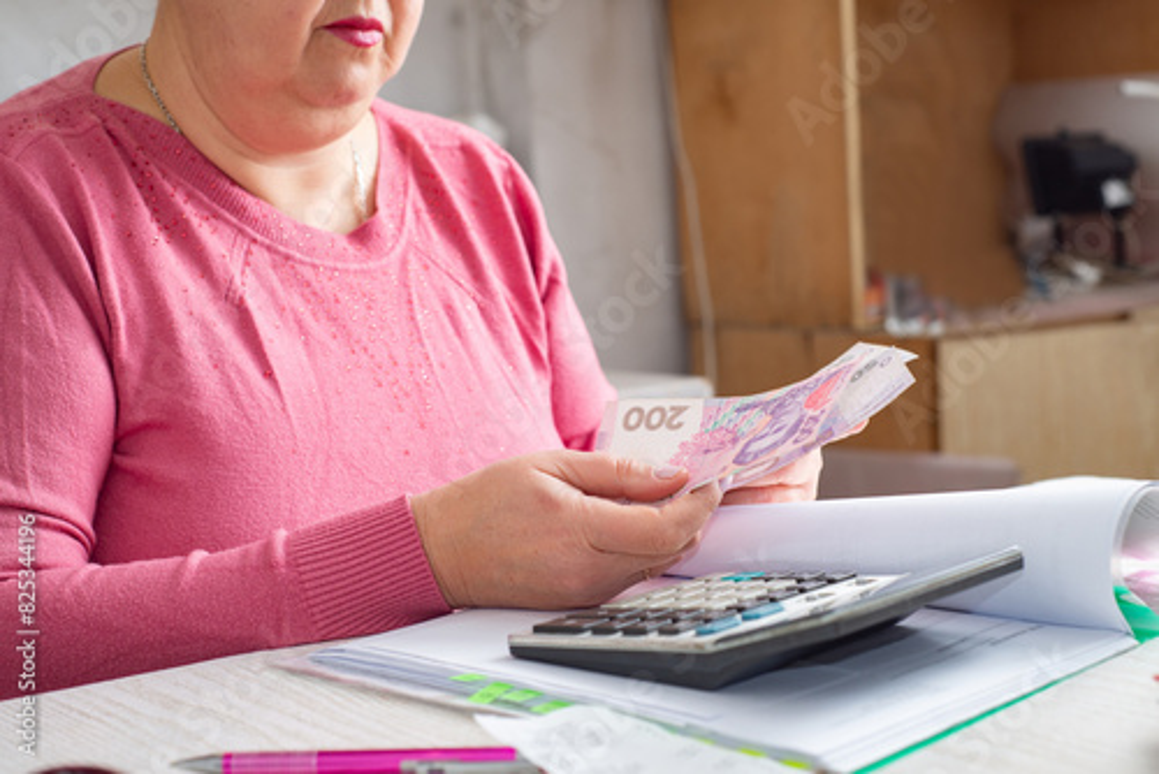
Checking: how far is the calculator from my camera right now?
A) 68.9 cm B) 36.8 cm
A
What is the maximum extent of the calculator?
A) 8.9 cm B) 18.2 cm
B
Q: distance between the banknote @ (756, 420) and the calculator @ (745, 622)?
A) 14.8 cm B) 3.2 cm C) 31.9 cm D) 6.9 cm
A
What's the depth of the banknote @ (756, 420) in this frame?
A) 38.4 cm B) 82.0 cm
B
